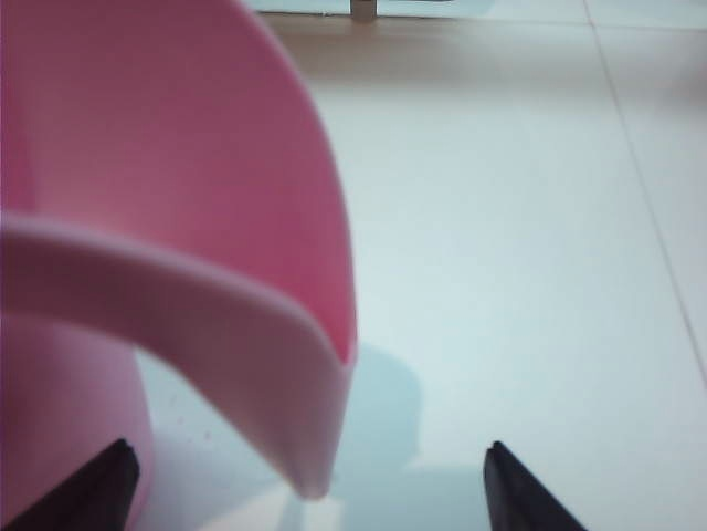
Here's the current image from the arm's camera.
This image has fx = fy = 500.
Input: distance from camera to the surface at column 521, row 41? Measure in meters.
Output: 0.424 m
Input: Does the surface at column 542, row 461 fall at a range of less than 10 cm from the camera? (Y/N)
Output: N
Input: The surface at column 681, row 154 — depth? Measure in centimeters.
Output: 34.1 cm
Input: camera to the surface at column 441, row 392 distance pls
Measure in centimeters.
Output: 24.4 cm
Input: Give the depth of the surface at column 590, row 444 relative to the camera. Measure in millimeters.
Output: 228 mm
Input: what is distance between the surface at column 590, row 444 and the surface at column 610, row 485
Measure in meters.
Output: 0.018 m
